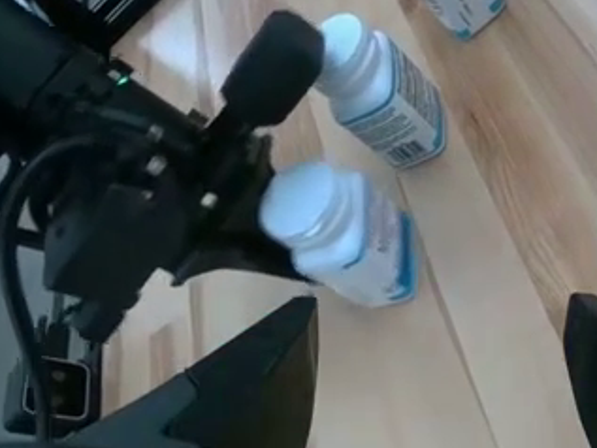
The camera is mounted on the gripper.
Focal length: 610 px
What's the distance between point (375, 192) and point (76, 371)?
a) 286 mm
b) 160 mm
a
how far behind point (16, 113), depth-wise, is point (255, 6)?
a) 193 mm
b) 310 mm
b
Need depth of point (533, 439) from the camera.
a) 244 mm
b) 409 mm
a
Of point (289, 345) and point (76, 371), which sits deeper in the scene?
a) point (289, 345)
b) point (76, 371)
b
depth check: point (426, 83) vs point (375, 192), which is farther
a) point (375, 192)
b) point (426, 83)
b
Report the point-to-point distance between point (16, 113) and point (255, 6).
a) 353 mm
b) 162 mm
a
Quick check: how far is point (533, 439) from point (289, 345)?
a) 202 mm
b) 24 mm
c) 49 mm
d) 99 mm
a
